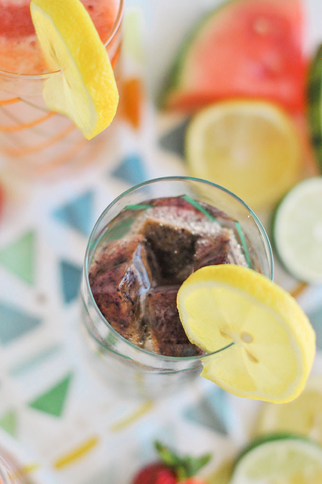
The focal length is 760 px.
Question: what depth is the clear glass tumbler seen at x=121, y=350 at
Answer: Roughly 11.7 inches.

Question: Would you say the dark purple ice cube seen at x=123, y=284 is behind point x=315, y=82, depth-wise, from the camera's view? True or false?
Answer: false

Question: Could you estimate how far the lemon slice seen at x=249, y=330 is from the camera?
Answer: It's about 10.8 inches away.

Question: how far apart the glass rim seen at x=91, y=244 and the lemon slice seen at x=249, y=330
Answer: That's roughly 2.9 inches.

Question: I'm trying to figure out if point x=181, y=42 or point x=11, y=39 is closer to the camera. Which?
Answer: Point x=11, y=39, I think.

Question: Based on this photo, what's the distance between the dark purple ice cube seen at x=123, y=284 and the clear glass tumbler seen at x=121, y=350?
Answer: My estimate is 1.0 inches.

